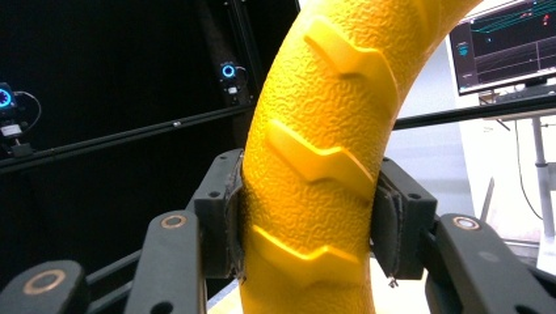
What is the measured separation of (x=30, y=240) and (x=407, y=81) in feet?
4.11

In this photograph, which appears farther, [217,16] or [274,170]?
[217,16]

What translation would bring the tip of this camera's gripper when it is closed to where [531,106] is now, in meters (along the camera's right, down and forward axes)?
(0.715, -0.149, 0.693)

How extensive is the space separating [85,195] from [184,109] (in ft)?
1.77

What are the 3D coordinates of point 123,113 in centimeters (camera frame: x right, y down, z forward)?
(-62.0, -17.6, 114.5)

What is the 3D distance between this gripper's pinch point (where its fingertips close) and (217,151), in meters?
1.36

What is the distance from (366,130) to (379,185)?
21 mm

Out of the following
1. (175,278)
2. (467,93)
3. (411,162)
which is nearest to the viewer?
(175,278)

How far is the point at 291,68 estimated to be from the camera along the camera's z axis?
0.08 metres

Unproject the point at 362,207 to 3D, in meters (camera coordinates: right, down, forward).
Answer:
(0.024, 0.014, 0.079)

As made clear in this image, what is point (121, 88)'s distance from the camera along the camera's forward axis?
1139 mm

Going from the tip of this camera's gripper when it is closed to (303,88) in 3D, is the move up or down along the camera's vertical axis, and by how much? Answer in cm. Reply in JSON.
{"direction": "up", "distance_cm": 2.4}

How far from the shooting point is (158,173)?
4.035 feet

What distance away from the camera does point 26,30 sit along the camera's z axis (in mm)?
929

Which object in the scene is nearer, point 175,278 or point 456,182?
point 175,278

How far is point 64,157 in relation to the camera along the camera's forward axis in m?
0.95

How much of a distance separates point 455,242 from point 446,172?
1.69 meters

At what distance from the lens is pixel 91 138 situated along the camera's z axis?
1.06 metres

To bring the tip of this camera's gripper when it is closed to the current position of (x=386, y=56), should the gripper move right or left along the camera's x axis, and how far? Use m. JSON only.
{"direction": "right", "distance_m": 0.019}

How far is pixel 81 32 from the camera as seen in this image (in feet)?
3.41

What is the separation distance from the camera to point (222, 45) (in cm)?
146.7

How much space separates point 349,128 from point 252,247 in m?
0.04

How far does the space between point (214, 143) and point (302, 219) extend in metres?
1.39

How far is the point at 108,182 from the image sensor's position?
1.10m

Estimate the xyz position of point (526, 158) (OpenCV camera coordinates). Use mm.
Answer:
(1146, 11, 1302)

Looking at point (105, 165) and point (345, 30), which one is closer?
point (345, 30)

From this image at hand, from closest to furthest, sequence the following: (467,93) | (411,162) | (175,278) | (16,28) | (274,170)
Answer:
(175,278)
(274,170)
(16,28)
(467,93)
(411,162)
